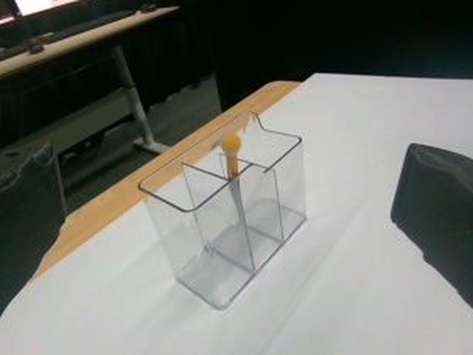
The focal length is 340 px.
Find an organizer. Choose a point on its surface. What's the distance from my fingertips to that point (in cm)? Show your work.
Where the fingertips would meet: at (218, 153), depth ≈ 10.8 cm
Organizer: at (224, 220), depth ≈ 23.1 cm
Ahead = object depth - fingertip depth = 23.1 - 10.8 = 12.3 cm
Right of the fingertips ≈ 1.0 cm
Down from the fingertips ≈ 4.0 cm
Straight-line distance = sqrt(ahead^2 + right^2 + down^2) = sqrt(12.3^2 + 1.0^2 + 4.0^2) = 13.0 cm
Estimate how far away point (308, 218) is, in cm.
32.3
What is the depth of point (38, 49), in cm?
119.7
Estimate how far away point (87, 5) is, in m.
1.744
